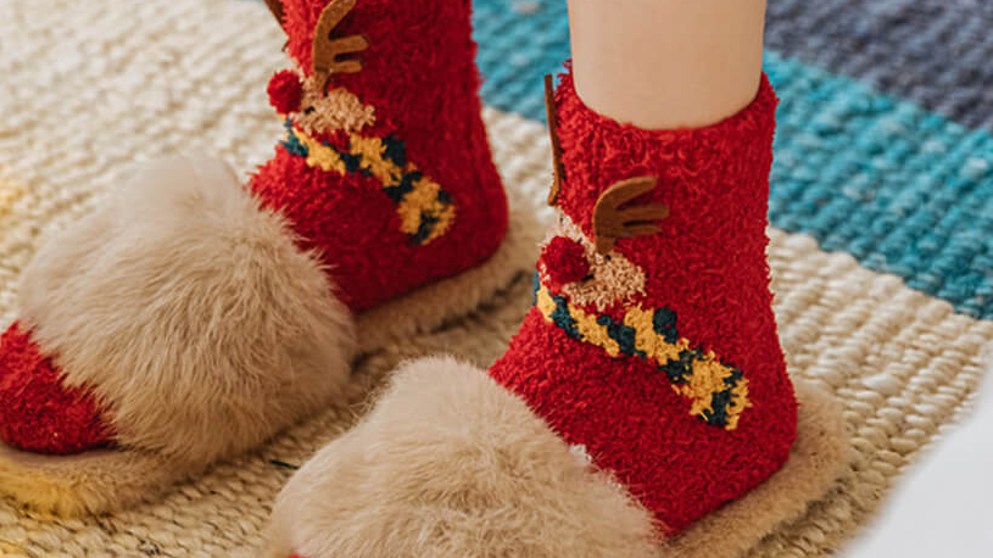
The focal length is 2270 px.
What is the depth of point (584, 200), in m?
0.79
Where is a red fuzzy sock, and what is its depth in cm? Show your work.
Position in the image: (662, 308)
Opposite edges: (651, 133), (673, 531)
Size in the image = √((673 - 651)² + (531 - 133)²) = 399 px
Real size ≈ 14.2 cm
Distance = focal length × real size / size in the image = 2270 × 14.2 / 399 = 80.8 cm
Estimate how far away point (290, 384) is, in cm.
88.4
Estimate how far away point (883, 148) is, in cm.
104.2
